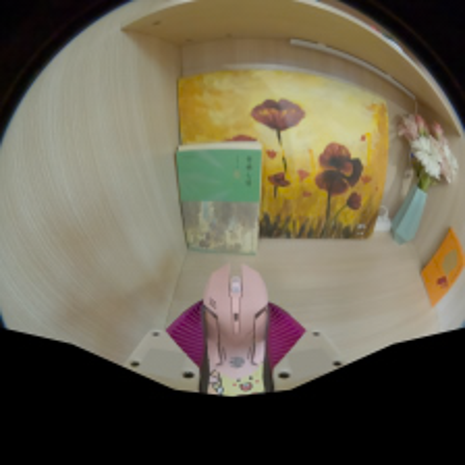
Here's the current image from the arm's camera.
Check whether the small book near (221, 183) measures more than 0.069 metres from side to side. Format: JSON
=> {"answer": true}
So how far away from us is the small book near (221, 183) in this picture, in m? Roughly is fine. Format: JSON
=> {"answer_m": 0.35}
